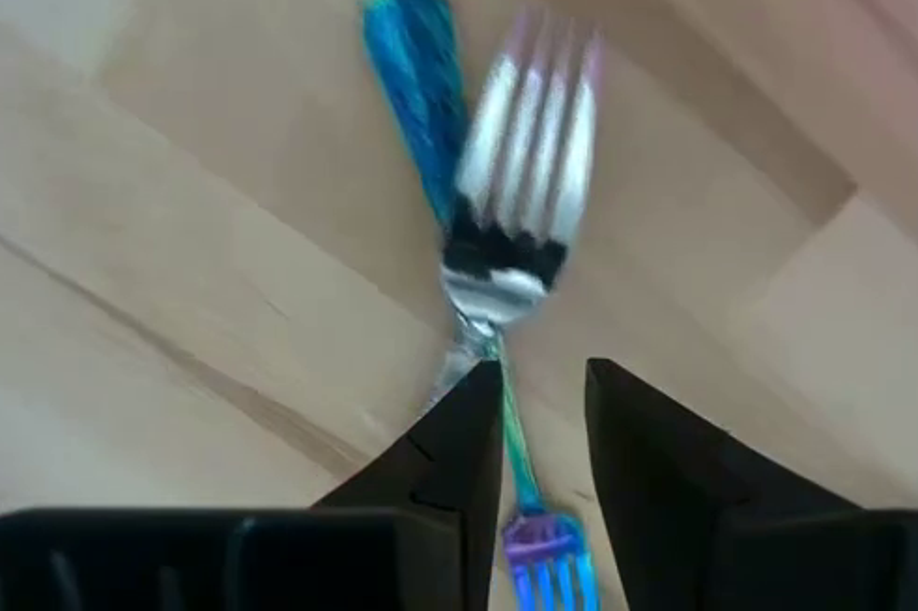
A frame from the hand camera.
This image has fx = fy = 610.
**Name the horizontal direction in the image that the shiny blue-cyan utensil at (419, 58) should be moved to align with the gripper.**
right

**Given the fingertips' 0.1m straight-line range, does the red-handled fork at (515, 141) lie out of range? Answer yes or no.**
no

